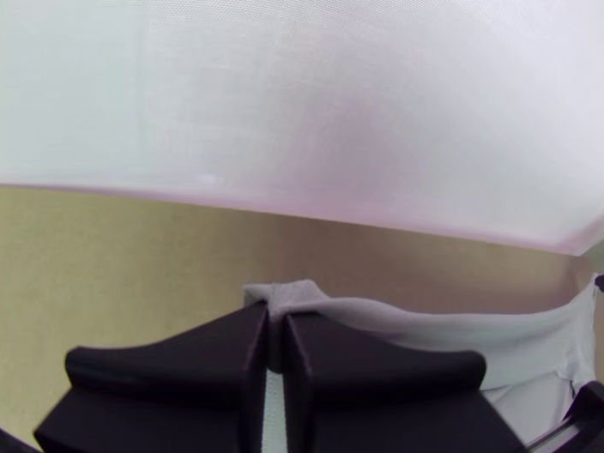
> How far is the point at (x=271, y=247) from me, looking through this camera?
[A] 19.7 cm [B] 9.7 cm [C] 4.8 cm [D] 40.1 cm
[A] 19.7 cm
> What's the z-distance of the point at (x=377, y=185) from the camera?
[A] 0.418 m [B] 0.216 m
[B] 0.216 m
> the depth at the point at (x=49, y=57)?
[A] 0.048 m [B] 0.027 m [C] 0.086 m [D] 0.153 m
[C] 0.086 m
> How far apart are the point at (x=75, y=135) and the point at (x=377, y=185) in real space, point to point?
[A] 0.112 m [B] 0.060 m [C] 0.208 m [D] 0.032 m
[C] 0.208 m
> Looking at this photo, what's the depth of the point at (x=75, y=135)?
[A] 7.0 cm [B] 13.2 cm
[B] 13.2 cm
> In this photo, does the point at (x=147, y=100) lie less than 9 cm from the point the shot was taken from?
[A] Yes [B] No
[B] No
